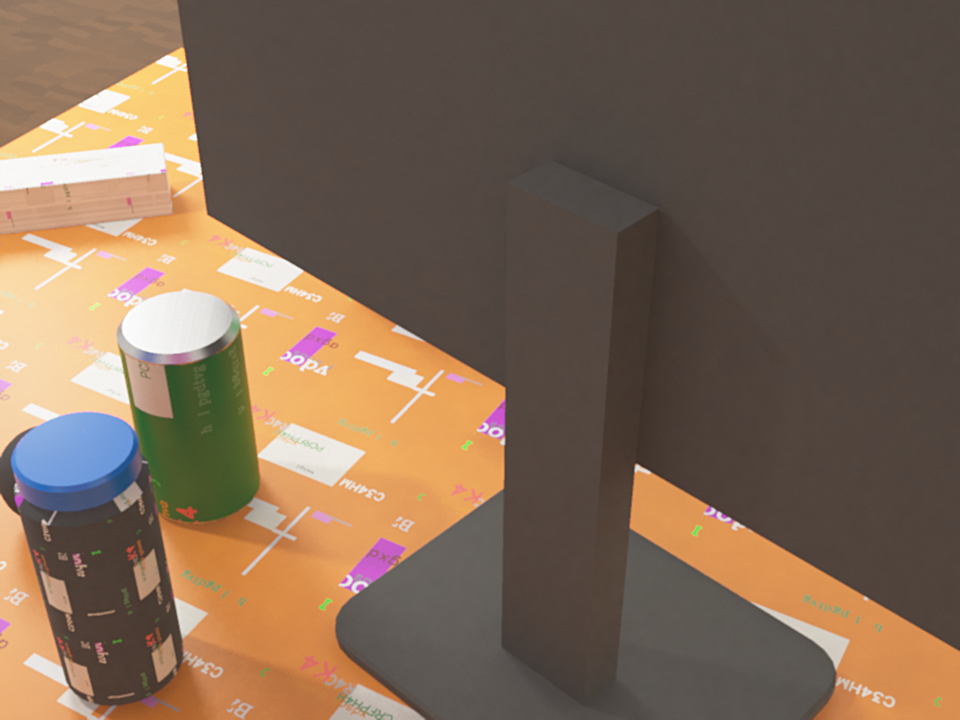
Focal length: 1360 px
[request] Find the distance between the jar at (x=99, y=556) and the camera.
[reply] 60.8 cm
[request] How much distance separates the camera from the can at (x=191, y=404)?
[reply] 72.2 cm
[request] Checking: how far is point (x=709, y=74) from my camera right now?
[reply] 47.2 cm
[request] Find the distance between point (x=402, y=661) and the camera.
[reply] 68.5 cm
